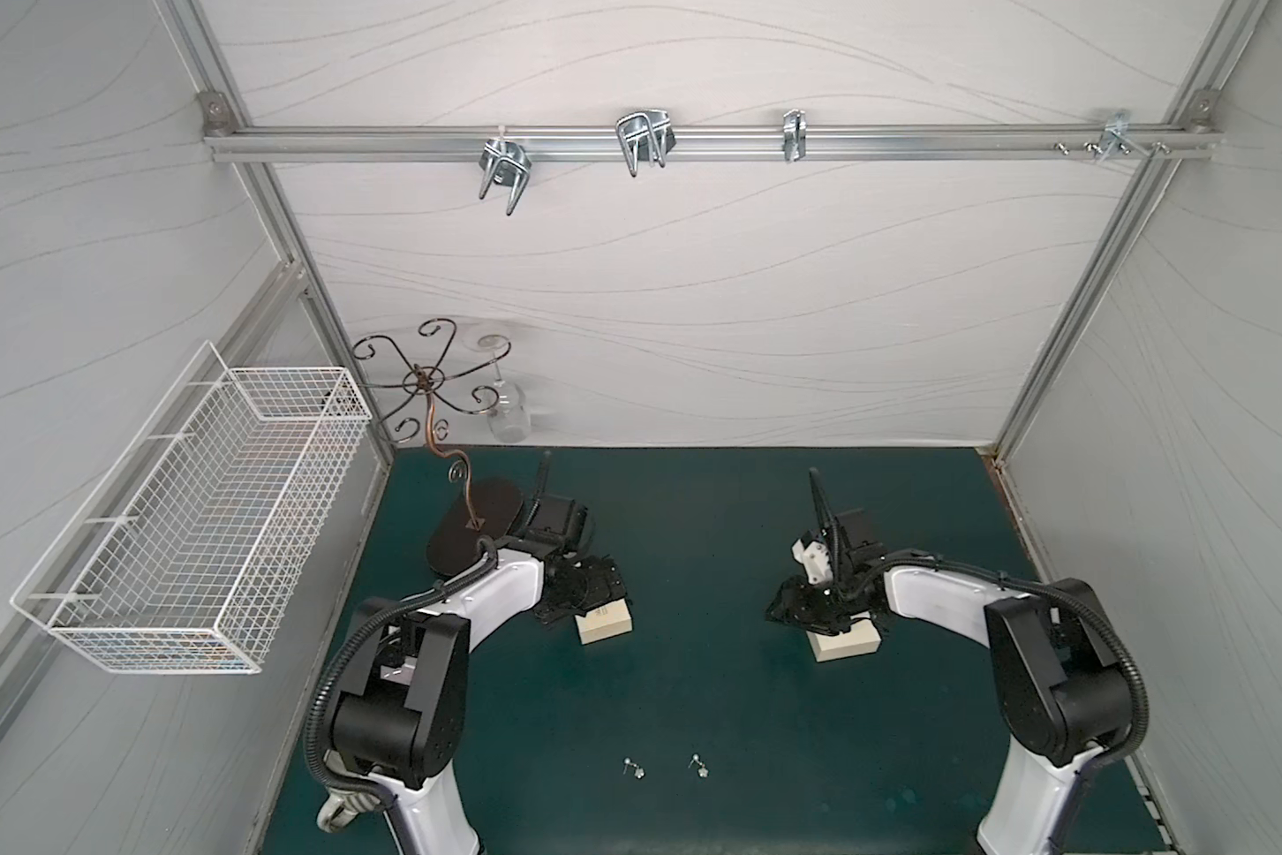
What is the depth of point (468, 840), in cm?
64.7
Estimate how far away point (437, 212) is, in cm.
92.2
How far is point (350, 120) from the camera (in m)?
0.823
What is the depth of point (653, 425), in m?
1.223
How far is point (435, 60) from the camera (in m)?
0.777
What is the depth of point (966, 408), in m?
1.220
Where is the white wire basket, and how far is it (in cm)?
(194, 552), 69.5 cm
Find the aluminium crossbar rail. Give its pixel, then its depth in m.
(222, 142), 0.783 m
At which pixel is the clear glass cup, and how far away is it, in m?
(510, 419), 1.015 m
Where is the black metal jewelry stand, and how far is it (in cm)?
(426, 379), 88.4 cm
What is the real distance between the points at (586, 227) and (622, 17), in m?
0.251
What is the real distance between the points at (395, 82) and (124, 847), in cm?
90.4
